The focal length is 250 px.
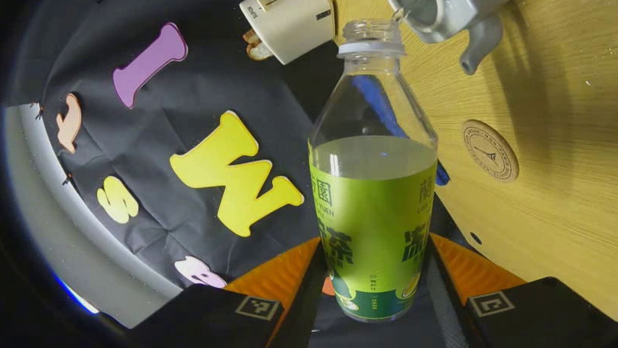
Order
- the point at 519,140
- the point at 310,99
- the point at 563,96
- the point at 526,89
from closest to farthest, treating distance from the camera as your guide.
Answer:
the point at 563,96, the point at 526,89, the point at 519,140, the point at 310,99

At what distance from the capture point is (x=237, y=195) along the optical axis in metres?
0.666

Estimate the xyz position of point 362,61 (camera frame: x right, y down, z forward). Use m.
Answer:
(0.019, -0.050, 0.086)

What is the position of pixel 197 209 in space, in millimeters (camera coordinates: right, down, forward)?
(-354, 133, 711)

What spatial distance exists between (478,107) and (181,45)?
0.738 meters

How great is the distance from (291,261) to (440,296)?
0.074 meters

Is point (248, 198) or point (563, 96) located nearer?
point (563, 96)

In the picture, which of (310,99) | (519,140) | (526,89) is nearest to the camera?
(526,89)

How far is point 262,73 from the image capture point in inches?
22.35

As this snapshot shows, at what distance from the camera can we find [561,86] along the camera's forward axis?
3.17 inches

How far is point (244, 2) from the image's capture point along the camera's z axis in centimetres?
31.1

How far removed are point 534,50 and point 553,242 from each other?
298 millimetres

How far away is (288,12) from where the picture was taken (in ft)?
1.015

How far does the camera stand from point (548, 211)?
0.179 metres

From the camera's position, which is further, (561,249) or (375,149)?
(561,249)

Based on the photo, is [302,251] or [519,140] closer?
[302,251]

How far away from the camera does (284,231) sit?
2.296 ft

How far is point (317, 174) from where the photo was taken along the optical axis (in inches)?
3.99

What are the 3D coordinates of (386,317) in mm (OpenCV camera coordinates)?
(39, 103, 123)

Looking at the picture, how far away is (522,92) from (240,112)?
0.593 meters

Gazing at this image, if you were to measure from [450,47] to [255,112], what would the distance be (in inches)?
19.72

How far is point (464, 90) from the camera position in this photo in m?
0.199

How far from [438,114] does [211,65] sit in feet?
1.921
